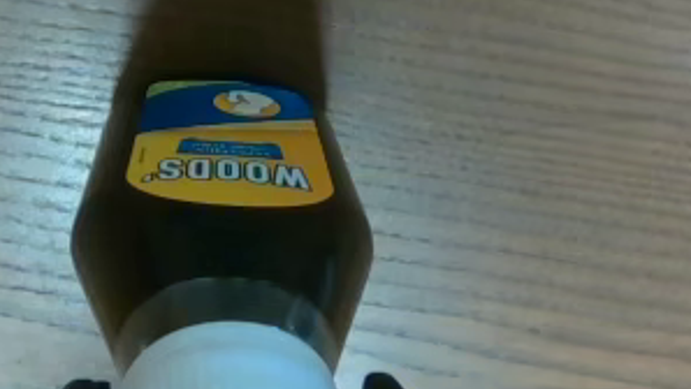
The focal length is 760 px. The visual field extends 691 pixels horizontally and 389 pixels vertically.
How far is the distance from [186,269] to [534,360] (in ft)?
0.49

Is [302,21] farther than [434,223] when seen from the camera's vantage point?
No

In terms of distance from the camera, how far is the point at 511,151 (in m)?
0.20

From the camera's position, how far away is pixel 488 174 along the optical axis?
19.8cm

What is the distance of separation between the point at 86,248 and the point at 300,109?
5.5 centimetres

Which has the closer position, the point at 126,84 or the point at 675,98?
the point at 126,84

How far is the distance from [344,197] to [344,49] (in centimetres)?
6.3

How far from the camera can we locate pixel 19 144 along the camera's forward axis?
0.563ft

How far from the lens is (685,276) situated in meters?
0.22

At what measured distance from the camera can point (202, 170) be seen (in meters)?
0.12

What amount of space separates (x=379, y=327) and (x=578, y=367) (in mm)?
61

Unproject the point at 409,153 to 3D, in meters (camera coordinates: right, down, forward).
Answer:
(0.015, -0.010, 0.192)

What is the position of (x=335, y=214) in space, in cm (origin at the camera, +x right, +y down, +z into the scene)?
(-0.2, 0.3, 11.8)

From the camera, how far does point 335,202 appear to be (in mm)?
121

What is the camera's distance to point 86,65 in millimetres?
166

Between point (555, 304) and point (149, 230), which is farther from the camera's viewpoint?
point (555, 304)

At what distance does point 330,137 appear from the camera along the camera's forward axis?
0.479ft

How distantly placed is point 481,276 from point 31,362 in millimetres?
125

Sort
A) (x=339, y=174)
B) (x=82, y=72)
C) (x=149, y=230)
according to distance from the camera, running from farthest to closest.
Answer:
1. (x=82, y=72)
2. (x=339, y=174)
3. (x=149, y=230)

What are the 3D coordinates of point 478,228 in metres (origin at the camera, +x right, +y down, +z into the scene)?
(0.033, 0.008, 0.205)

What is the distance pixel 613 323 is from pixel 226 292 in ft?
0.52

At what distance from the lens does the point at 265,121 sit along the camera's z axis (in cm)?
14.1

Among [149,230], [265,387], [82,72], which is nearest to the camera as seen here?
[265,387]
